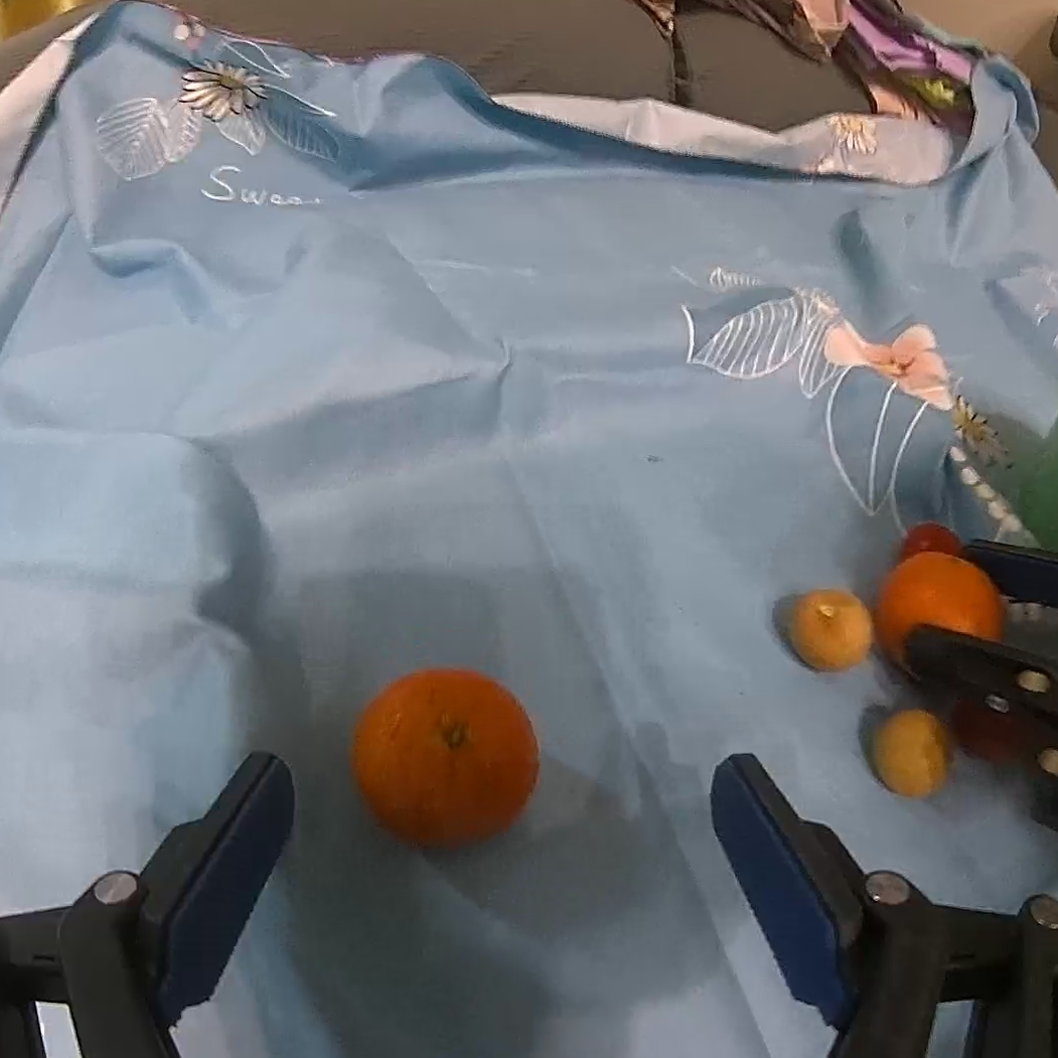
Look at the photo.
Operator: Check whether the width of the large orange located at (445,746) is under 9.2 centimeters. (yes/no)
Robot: Yes.
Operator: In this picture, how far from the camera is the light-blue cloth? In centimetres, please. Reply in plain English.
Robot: It's roughly 18.2 centimeters from the lens.
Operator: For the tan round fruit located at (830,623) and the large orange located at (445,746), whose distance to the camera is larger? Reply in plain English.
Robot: Looks like the tan round fruit.
